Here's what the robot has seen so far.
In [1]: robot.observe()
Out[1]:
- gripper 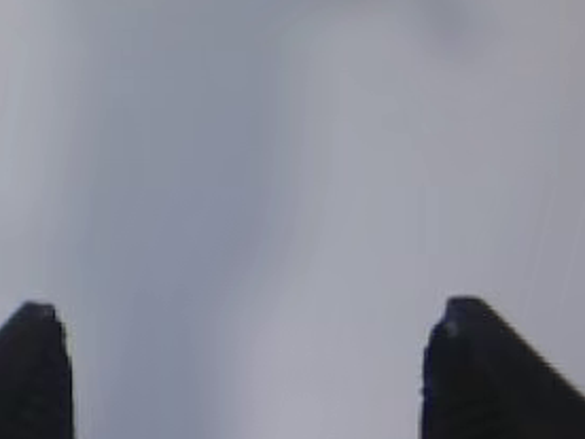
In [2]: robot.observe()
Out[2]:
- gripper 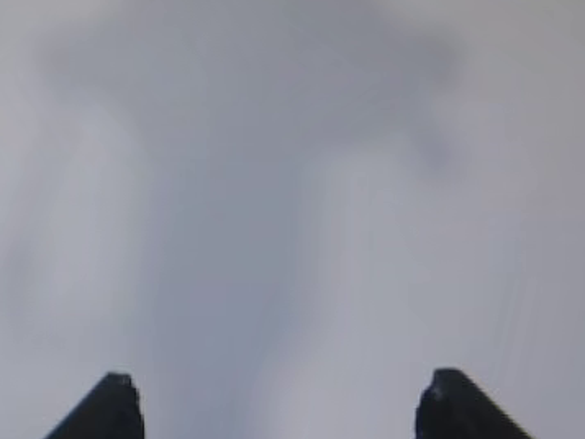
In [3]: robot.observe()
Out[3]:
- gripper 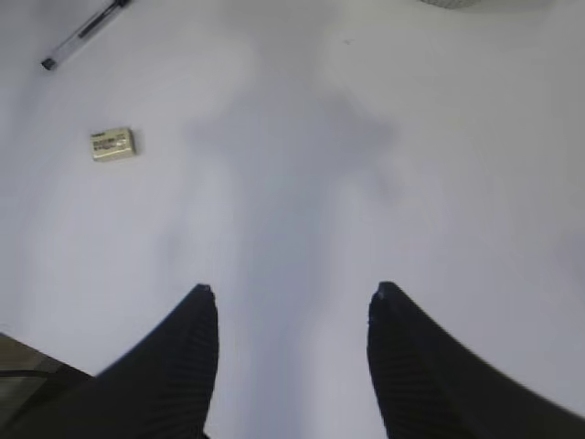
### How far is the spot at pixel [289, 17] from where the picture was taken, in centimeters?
38.7

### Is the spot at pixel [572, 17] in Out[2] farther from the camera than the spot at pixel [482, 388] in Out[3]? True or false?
true

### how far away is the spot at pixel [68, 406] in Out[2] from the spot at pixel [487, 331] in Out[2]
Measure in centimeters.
17.6

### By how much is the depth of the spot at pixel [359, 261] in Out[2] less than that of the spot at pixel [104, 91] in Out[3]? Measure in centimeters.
5.2

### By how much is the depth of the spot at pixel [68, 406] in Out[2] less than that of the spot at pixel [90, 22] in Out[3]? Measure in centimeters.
5.9

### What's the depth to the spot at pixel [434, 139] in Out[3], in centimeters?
36.8

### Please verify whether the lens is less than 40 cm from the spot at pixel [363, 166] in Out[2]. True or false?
true

